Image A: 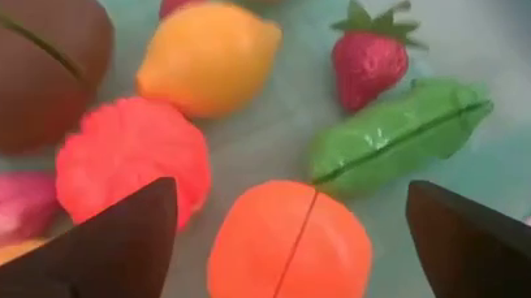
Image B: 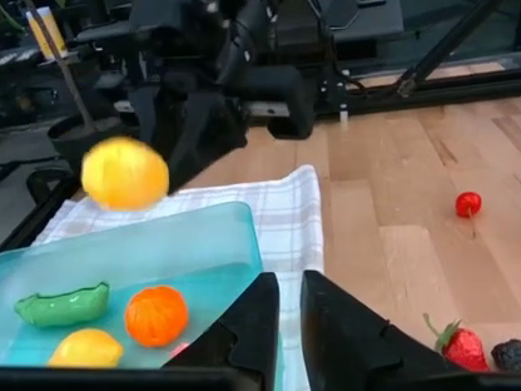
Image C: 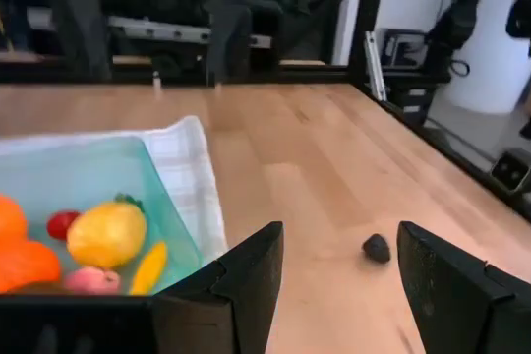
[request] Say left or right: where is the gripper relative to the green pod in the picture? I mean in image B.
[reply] Right.
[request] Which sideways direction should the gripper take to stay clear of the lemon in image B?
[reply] Right.
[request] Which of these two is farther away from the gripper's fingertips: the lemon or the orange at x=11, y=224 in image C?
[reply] The orange.
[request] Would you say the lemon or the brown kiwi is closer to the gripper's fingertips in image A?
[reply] The lemon.
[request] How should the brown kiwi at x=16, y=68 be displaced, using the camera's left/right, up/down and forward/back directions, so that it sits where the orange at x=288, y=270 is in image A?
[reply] 81 mm right, 57 mm down, 10 mm back.
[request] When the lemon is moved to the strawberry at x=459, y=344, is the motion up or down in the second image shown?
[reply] Down.
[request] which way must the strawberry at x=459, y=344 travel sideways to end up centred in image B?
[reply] Left.
